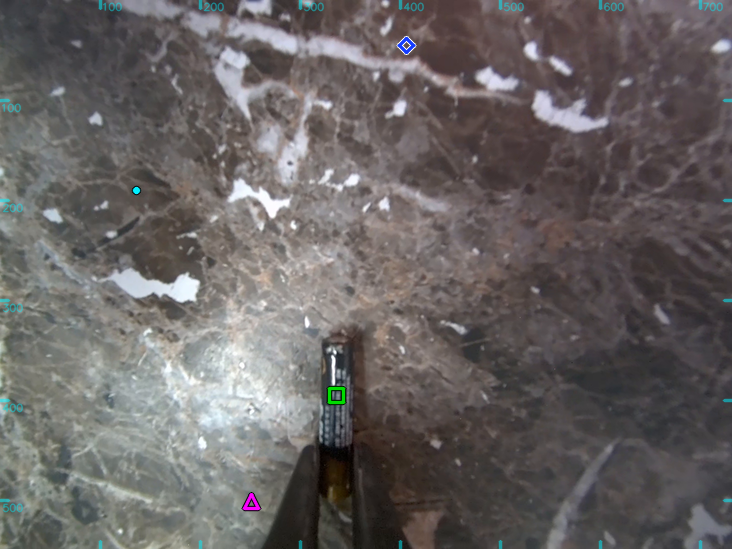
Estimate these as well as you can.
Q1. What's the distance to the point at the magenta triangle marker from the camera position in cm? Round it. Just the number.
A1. 10

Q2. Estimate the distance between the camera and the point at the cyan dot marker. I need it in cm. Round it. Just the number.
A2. 9

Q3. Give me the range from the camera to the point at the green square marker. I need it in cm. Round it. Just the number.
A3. 9

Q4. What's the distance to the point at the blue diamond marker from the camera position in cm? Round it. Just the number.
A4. 10

